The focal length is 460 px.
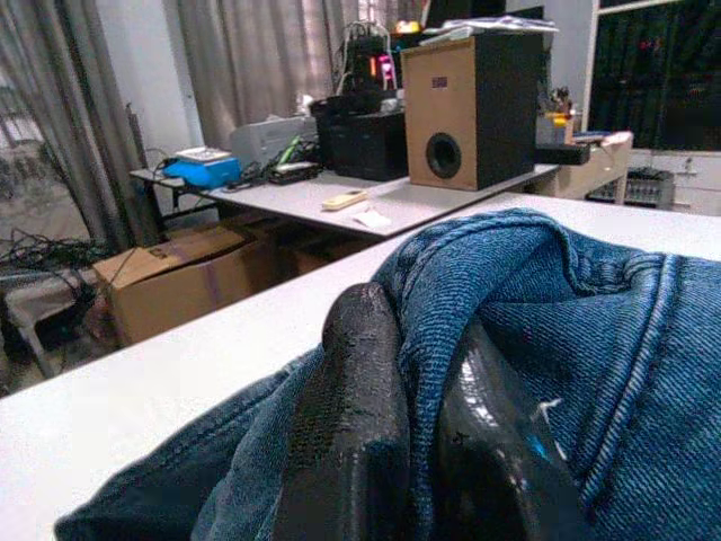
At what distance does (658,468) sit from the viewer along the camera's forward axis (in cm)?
7.0

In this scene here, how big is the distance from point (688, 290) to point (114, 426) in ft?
1.57

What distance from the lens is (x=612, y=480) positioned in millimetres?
72

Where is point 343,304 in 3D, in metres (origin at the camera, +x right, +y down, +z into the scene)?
(-0.004, 0.006, 0.084)

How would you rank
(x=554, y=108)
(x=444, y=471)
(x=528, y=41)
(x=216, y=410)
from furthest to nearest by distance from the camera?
(x=554, y=108) > (x=528, y=41) > (x=216, y=410) > (x=444, y=471)

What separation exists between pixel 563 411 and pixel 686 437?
0.69 inches

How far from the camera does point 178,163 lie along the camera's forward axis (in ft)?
4.36

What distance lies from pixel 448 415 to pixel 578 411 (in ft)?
0.10

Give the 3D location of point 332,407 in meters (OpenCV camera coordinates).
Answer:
(-0.004, 0.018, 0.060)

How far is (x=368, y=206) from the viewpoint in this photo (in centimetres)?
99.9

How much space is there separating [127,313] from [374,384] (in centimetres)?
117.9

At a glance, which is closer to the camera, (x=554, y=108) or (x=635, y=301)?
(x=635, y=301)

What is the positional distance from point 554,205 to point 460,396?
940 millimetres

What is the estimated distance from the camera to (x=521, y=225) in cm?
8.7

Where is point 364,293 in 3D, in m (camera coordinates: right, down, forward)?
(0.000, 0.004, 0.086)

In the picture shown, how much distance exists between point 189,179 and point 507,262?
4.378ft

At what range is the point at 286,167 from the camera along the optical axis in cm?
130.1

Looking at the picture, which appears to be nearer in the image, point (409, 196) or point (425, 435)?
point (425, 435)

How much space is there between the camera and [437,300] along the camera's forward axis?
73 millimetres

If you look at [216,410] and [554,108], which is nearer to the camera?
[216,410]

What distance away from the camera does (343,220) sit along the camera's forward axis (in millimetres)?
936

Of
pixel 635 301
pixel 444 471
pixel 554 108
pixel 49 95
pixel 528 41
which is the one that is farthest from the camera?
pixel 49 95

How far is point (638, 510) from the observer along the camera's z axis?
0.227 ft
